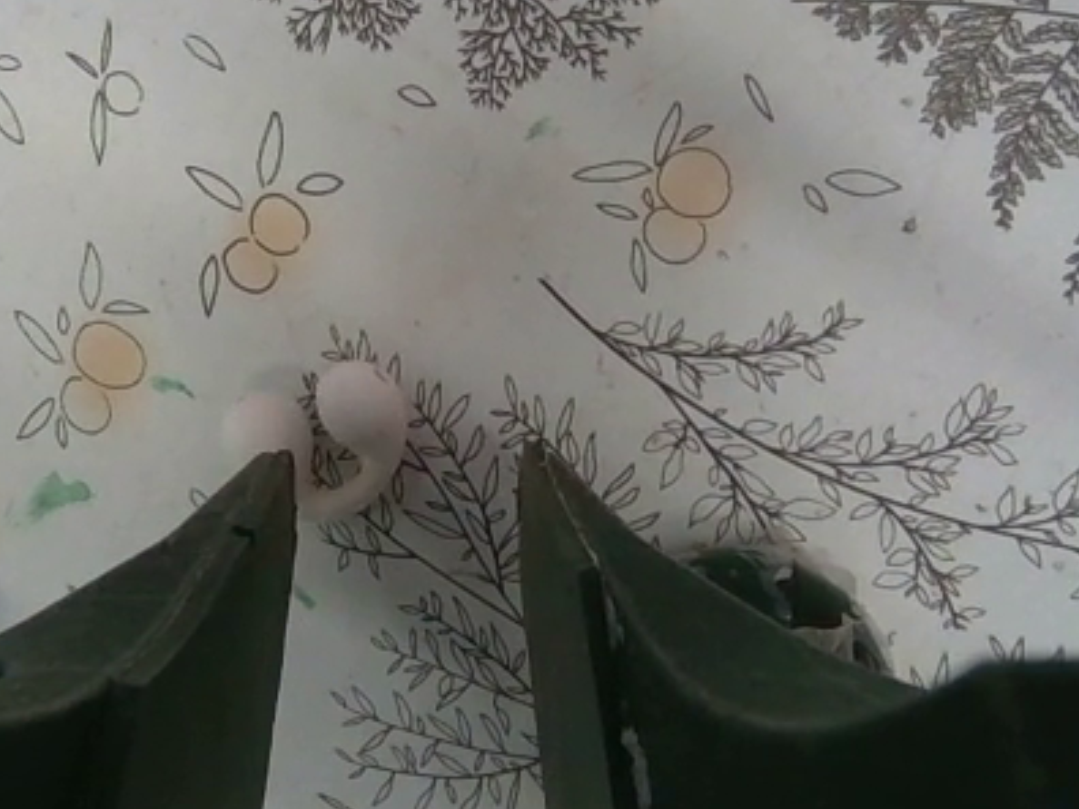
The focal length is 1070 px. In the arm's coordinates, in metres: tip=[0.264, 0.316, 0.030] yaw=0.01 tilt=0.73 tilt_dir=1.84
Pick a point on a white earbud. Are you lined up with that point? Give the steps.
White earbud: at (363, 409)
Spot straight below the gripper: (429, 450)
Error right in the image: about -0.009 m
Error up in the image: about 0.007 m
Image right, in the arm's axes = (cos(yaw), sin(yaw)) = (cos(0.01), sin(0.01)) = (1.000, 0.010)
Image up, in the arm's axes = (-sin(yaw), cos(yaw)) = (-0.010, 1.000)
Move = error right * image right + error up * image up = -0.009 * (1.000, 0.010) + 0.007 * (-0.010, 1.000) = (-0.009, 0.007) m
Goal = tip + move = (0.264, 0.316) + (-0.009, 0.007) = (0.255, 0.323) m
Distance to move = sqrt((-0.009)^2 + 0.007^2) = 0.011 m
Lined up (within 0.02 m)? 0.011 < 0.02, so yes
